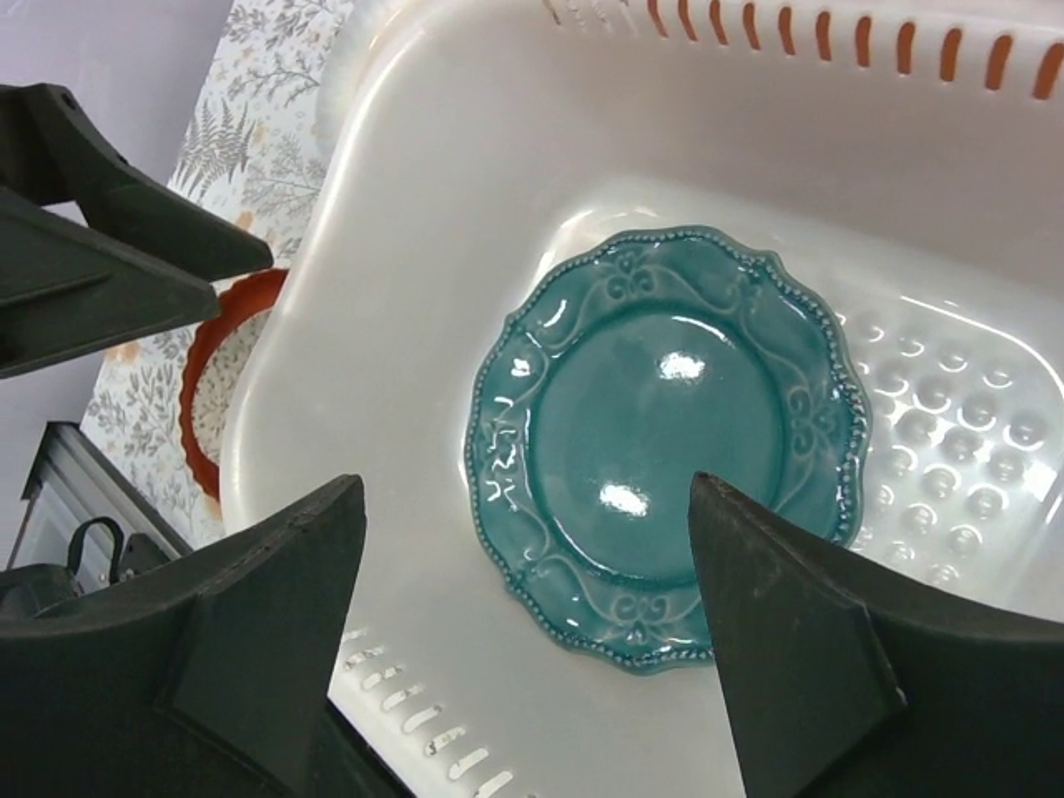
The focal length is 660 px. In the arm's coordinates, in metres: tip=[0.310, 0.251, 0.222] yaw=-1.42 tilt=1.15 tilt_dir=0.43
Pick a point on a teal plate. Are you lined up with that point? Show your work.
Teal plate: at (667, 358)
Where the gripper would land if lowered vertically: (747, 514)
Error right in the picture ≈ -0.025 m
Error up in the picture ≈ 0.074 m
Picture right, in the arm's axes = (cos(yaw), sin(yaw)) = (cos(-1.42), sin(-1.42)) = (0.150, -0.989)
Picture up, in the arm's axes = (-sin(yaw), cos(yaw)) = (0.989, 0.150)
Move = error right × picture right + error up × picture up = -0.025 × (0.150, -0.989) + 0.074 × (0.989, 0.150) = (0.069, 0.036) m
Goal = tip + move = (0.310, 0.251) + (0.069, 0.036) = (0.379, 0.287) m
Distance to move = √(0.069² + 0.036²) = 0.078 m
Lined up (within 0.02 m)? 0.078 ≥ 0.02, so no
